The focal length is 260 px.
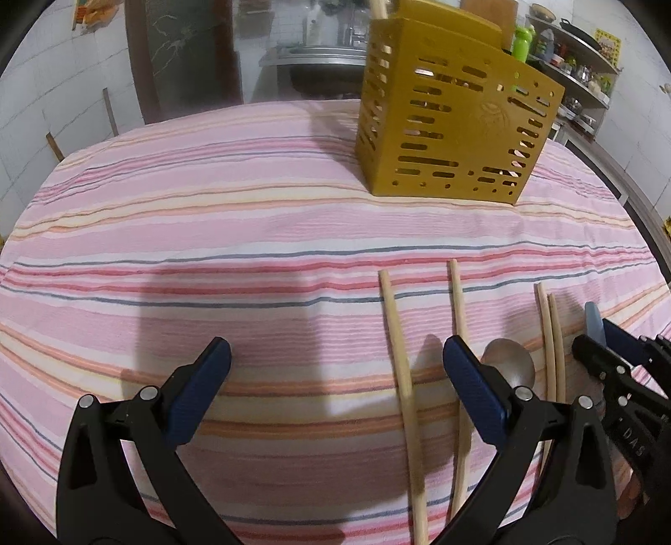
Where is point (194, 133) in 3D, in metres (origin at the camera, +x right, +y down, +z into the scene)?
(-0.159, -0.150, 0.233)

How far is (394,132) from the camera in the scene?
146 mm

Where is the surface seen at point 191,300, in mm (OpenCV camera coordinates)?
(-77, 18, 123)

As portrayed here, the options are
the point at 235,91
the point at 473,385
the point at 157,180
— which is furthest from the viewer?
the point at 235,91

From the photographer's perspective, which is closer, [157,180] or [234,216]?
[234,216]

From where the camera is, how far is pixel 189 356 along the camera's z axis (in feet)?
0.347

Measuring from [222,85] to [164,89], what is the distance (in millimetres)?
372

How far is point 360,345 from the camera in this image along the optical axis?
11.7 centimetres

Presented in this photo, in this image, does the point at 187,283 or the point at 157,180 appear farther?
the point at 157,180

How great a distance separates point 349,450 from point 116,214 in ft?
0.764

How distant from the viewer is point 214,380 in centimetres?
8.8

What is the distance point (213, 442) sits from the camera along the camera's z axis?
0.274 feet

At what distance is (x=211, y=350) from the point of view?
9.2 centimetres

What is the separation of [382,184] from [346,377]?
0.432 feet

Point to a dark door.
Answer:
(185, 59)

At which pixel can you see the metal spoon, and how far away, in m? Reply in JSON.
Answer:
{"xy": [510, 365], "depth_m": 0.107}

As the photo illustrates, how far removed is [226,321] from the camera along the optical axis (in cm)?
11.9

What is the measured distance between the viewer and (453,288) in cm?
13.6

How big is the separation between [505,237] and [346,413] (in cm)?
16.3
